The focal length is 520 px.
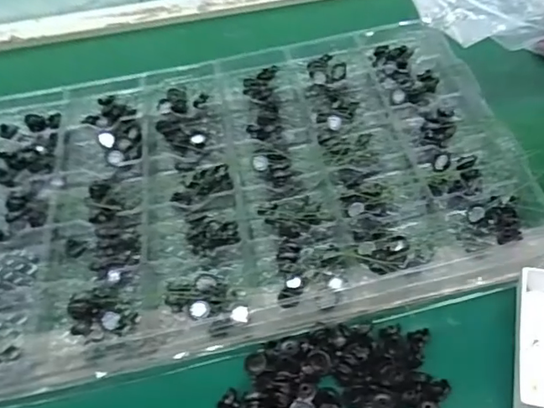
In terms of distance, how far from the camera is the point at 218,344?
362 mm

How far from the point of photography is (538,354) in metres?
0.307

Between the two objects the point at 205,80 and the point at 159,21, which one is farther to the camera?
the point at 159,21

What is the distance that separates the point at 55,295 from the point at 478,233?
306mm

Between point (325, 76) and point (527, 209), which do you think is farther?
point (325, 76)

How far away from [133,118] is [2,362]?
241mm

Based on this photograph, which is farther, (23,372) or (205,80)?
(205,80)

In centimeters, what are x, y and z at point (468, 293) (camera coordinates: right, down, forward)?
(14.2, 6.4, 35.7)

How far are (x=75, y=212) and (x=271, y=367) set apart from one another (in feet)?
0.721

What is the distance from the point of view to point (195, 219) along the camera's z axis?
1.397ft

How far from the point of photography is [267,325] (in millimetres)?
361

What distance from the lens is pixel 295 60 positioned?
1.793ft

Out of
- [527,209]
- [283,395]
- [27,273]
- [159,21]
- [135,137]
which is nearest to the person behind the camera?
[283,395]

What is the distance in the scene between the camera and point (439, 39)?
0.524 meters

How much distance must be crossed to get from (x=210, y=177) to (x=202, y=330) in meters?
0.142

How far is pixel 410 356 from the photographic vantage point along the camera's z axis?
328 millimetres

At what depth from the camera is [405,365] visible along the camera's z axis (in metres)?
0.324

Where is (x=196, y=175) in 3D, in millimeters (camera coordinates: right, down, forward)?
(-59, -21, 462)

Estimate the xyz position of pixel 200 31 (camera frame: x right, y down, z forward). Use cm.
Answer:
(-7.9, -20.5, 69.9)

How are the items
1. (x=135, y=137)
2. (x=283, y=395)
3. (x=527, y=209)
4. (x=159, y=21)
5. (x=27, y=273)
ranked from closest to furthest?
(x=283, y=395) → (x=527, y=209) → (x=27, y=273) → (x=135, y=137) → (x=159, y=21)

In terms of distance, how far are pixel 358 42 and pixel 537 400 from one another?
0.385 metres

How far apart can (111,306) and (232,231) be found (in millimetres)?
98

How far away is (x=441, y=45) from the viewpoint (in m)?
0.520
